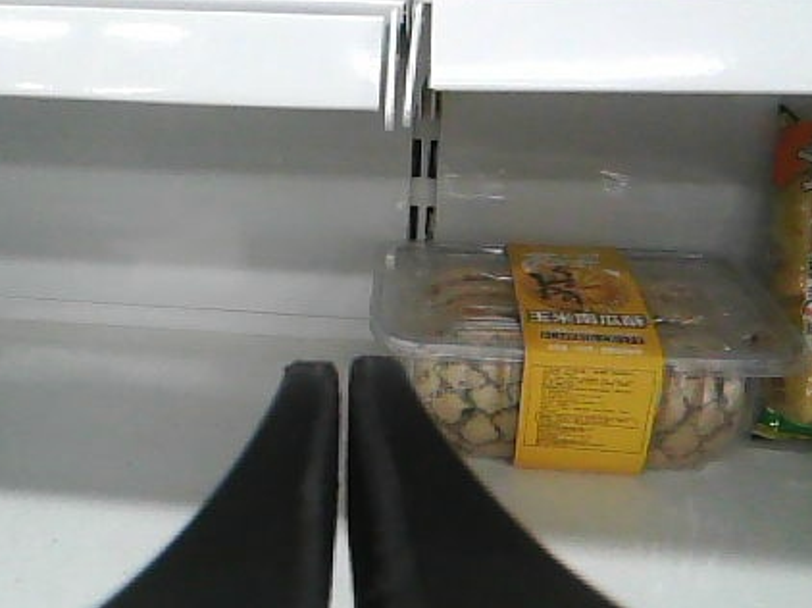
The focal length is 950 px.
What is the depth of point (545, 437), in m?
0.543
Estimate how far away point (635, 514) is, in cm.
52.5
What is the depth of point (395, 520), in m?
0.080
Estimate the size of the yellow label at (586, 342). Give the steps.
True size ≈ 14.4 cm
Edge pixels: (584, 249), (590, 470)
Apparent size = sqrt((590 - 584)^2 + (470 - 249)^2) = 221 px
